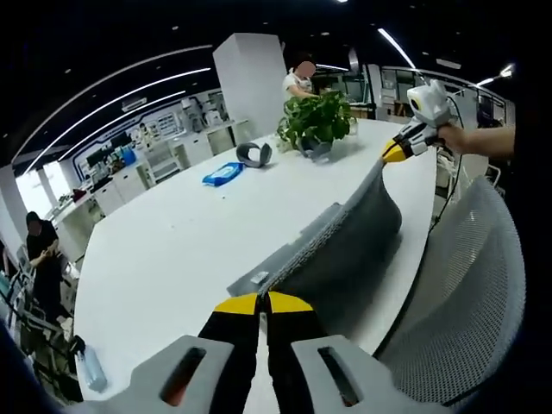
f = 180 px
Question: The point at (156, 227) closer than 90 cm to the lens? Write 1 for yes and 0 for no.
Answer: 1

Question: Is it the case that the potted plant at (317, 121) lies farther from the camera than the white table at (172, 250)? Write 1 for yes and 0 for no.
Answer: 1

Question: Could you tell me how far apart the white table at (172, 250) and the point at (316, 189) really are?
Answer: The segment joining the white table at (172, 250) and the point at (316, 189) has a length of 0.456 m.

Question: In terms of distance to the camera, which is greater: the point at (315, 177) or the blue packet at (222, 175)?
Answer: Between the point at (315, 177) and the blue packet at (222, 175), the greater distance from the camera belongs to the blue packet at (222, 175).

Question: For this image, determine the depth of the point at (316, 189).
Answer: Looking through the camera, the point at (316, 189) is about 0.548 m away.

